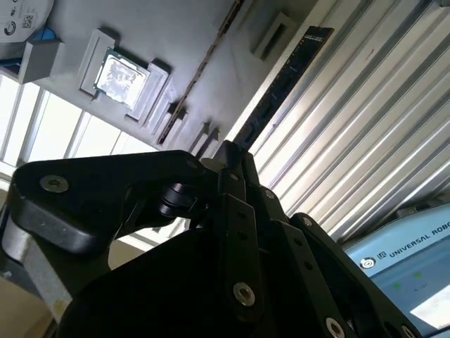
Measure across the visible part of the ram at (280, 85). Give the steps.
Real span ~ 7.3 cm
Opposite edges: (239, 145), (322, 27)
Apparent span = sqrt((322 - 239)**2 + (145 - 27)**2) = 144 px
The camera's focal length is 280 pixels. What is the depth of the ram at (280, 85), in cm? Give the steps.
Depth = focal length * real span / apparent span = 280 * 7.3 / 144 = 14.2 cm
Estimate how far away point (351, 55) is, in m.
0.24
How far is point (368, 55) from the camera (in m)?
0.24
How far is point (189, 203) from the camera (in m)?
0.11
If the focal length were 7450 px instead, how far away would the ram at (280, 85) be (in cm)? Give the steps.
Depth = focal length * real span / apparent span = 7450 * 7.3 / 144 = 377.7 cm
